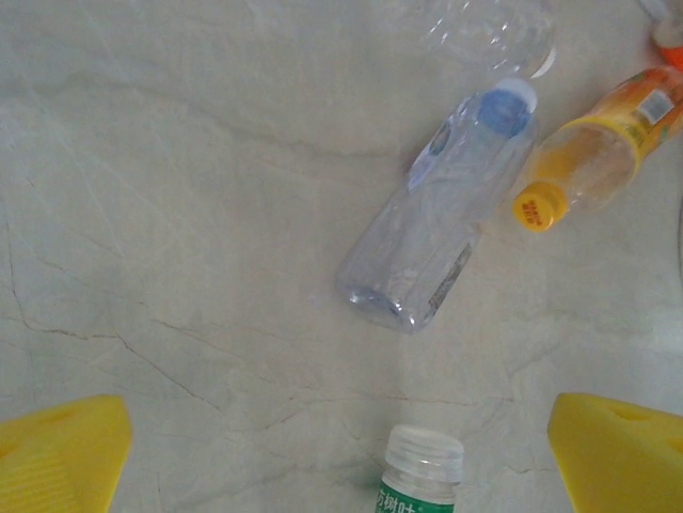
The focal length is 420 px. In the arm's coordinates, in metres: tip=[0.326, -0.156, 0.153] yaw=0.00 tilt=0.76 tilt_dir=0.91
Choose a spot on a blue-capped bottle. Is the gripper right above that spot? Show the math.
Blue-capped bottle: at (403, 264)
Going straight down, the gripper lands at: (202, 358)
Error right in the image ≈ 0.084 m
Error up in the image ≈ 0.046 m
Image right, in the arm's axes = (cos(yaw), sin(yaw)) = (cos(0.00), sin(0.00)) = (1.000, 0.000)
Image up, in the arm's axes = (-sin(yaw), cos(yaw)) = (0.000, 1.000)
Move = error right × image right + error up × image up = 0.084 × (1.000, 0.000) + 0.046 × (0.000, 1.000) = (0.084, 0.046) m
New position = tip + move = (0.326, -0.156) + (0.084, 0.046) = (0.410, -0.110) m
Distance to move = √(0.084² + 0.046²) = 0.096 m
Lined up (within 0.02 m)? 0.096 ≥ 0.02, so no
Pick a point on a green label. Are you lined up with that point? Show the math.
Green label: at (390, 497)
Going straight down, the gripper lands at: (202, 358)
Error right in the image ≈ 0.089 m
Error up in the image ≈ -0.072 m
Image right, in the arm's axes = (cos(yaw), sin(yaw)) = (cos(0.00), sin(0.00)) = (1.000, 0.000)
Image up, in the arm's axes = (-sin(yaw), cos(yaw)) = (0.000, 1.000)
Move = error right × image right + error up × image up = 0.089 × (1.000, 0.000) + (-0.072) × (0.000, 1.000) = (0.089, -0.072) m
New position = tip + move = (0.326, -0.156) + (0.089, -0.072) = (0.415, -0.228) m
Distance to move = √(0.089² + (-0.072)²) = 0.114 m
Lined up (within 0.02 m)? 0.114 ≥ 0.02, so no
